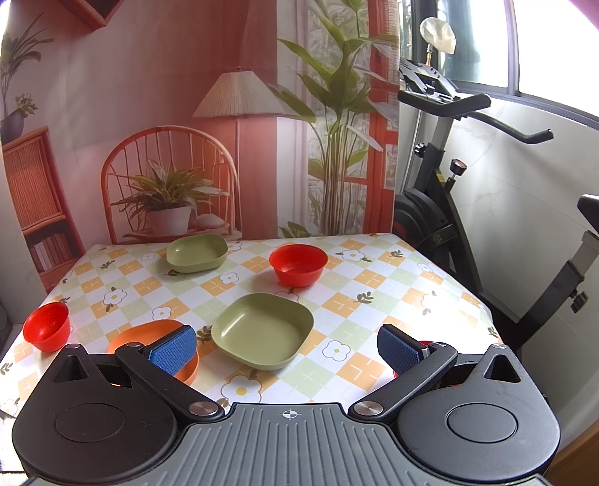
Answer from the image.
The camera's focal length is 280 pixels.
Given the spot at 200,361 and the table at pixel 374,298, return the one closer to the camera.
spot at 200,361
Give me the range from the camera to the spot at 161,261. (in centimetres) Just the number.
65.2
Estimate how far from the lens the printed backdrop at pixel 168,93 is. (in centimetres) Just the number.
57.8
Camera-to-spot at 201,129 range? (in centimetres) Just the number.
66.0
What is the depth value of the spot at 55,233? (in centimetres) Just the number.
67.5
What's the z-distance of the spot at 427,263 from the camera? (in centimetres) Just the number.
65.0
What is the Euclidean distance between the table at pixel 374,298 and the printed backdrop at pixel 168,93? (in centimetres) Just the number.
69.7
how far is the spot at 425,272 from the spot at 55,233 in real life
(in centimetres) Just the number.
108.4
